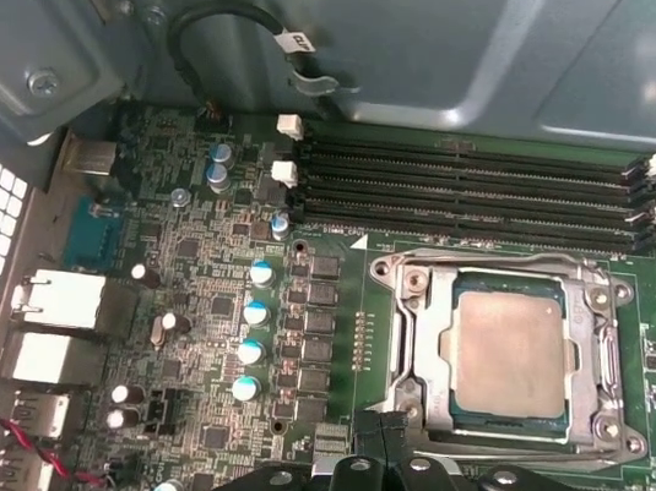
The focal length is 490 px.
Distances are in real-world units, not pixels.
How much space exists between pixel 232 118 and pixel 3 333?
11.4cm

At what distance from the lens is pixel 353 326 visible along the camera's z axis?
180mm

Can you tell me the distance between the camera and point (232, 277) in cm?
18.6

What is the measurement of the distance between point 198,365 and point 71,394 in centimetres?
4.0

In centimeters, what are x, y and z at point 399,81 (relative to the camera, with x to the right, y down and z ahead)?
(2.7, -6.3, 18.5)

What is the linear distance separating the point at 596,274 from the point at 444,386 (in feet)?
0.25

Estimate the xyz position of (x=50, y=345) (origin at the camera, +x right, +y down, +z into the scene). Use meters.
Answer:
(-0.084, 0.031, 0.151)

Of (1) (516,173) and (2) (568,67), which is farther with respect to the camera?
(1) (516,173)

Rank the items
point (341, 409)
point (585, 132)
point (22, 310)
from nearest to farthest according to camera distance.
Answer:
point (22, 310), point (341, 409), point (585, 132)

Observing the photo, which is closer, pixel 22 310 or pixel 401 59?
pixel 22 310

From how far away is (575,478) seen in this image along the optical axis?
164 mm

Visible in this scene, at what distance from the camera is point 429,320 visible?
0.573ft

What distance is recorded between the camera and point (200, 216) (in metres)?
0.19

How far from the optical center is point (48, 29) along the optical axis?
125 millimetres

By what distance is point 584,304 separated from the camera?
17.6 cm

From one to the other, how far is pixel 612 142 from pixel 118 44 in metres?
0.19

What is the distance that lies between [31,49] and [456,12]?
12.0cm

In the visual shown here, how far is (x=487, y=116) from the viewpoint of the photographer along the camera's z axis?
7.64 inches

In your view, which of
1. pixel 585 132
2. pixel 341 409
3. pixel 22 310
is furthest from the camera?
pixel 585 132

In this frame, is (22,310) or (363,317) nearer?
(22,310)

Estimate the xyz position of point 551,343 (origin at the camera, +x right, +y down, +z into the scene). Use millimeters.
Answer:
(80, 35, 170)

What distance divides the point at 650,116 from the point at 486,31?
0.268 feet

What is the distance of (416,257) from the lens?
184mm
